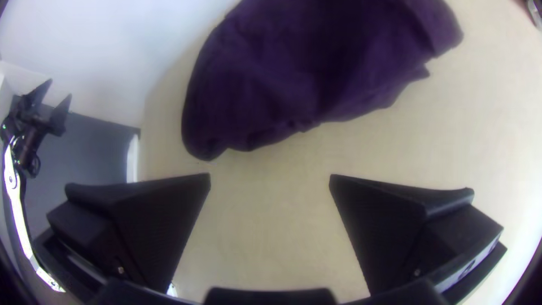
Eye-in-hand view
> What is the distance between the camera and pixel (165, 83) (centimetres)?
56.0 centimetres
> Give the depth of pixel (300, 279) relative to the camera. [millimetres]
163 millimetres
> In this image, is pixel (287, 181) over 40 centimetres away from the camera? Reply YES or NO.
NO
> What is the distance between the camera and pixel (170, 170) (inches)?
16.1 inches
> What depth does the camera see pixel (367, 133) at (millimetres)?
156 millimetres
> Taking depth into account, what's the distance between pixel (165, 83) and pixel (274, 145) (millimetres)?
518 millimetres
